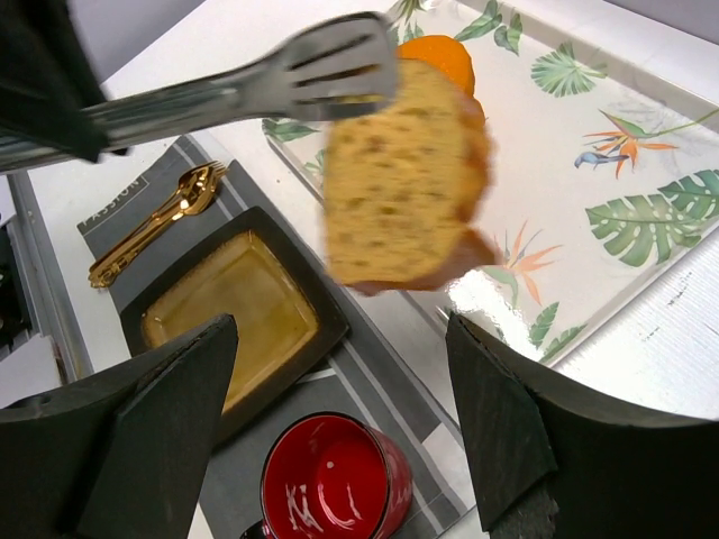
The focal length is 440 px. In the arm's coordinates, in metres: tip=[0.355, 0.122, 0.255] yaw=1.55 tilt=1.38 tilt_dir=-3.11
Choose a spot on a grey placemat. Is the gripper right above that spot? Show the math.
Grey placemat: pixel (365, 382)
Where the gripper would land: (433, 428)
Offset right in the image ≈ -0.057 m
Offset up in the image ≈ 0.041 m
Image right, in the arm's axes = (cos(yaw), sin(yaw)) = (cos(1.55), sin(1.55)) = (0.021, 1.000)
Image up, in the arm's axes = (-sin(yaw), cos(yaw)) = (-1.000, 0.021)
Move = offset right × image right + offset up × image up = -0.057 × (0.021, 1.000) + 0.041 × (-1.000, 0.021) = (-0.042, -0.056) m
Target = tip + move = (0.355, 0.122) + (-0.042, -0.056) = (0.313, 0.066) m
Distance to move = √((-0.042)² + (-0.056)²) = 0.070 m
Lined up (within 0.02 m)? 0.070 ≥ 0.02, so no
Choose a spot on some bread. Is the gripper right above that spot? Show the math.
Bread: pixel (406, 165)
Where the gripper would land: (433, 428)
Offset right in the image ≈ 0.020 m (measured in the arm's xy plane; from this camera angle, the point appears left of the landing spot)
Offset up in the image ≈ 0.095 m
Image right, in the arm's axes = (cos(yaw), sin(yaw)) = (cos(1.55), sin(1.55)) = (0.021, 1.000)
Image up, in the arm's axes = (-sin(yaw), cos(yaw)) = (-1.000, 0.021)
Move = offset right × image right + offset up × image up = 0.020 × (0.021, 1.000) + 0.095 × (-1.000, 0.021) = (-0.095, 0.022) m
Target = tip + move = (0.355, 0.122) + (-0.095, 0.022) = (0.260, 0.144) m
Distance to move = √((-0.095)² + 0.022²) = 0.098 m
Lined up (within 0.02 m)? 0.098 ≥ 0.02, so no
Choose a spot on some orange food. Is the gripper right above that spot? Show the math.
Orange food: pixel (440, 51)
Where the gripper would land: (433, 428)
Offset right in the image ≈ 0.043 m
Offset up in the image ≈ 0.303 m
Image right, in the arm's axes = (cos(yaw), sin(yaw)) = (cos(1.55), sin(1.55)) = (0.021, 1.000)
Image up, in the arm's axes = (-sin(yaw), cos(yaw)) = (-1.000, 0.021)
Move = offset right × image right + offset up × image up = 0.043 × (0.021, 1.000) + 0.303 × (-1.000, 0.021) = (-0.302, 0.049) m
Target = tip + move = (0.355, 0.122) + (-0.302, 0.049) = (0.053, 0.171) m
Distance to move = √((-0.302)² + 0.049²) = 0.306 m
Lined up (within 0.02 m)? 0.306 ≥ 0.02, so no
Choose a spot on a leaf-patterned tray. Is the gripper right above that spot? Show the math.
Leaf-patterned tray: pixel (604, 193)
Where the gripper would land: (433, 428)
Offset right in the image ≈ 0.165 m
Offset up in the image ≈ 0.189 m
Image right, in the arm's axes = (cos(yaw), sin(yaw)) = (cos(1.55), sin(1.55)) = (0.021, 1.000)
Image up, in the arm's axes = (-sin(yaw), cos(yaw)) = (-1.000, 0.021)
Move = offset right × image right + offset up × image up = 0.165 × (0.021, 1.000) + 0.189 × (-1.000, 0.021) = (-0.186, 0.169) m
Target = tip + move = (0.355, 0.122) + (-0.186, 0.169) = (0.169, 0.291) m
Distance to move = √((-0.186)² + 0.169²) = 0.251 m
Lined up (within 0.02 m)? 0.251 ≥ 0.02, so no
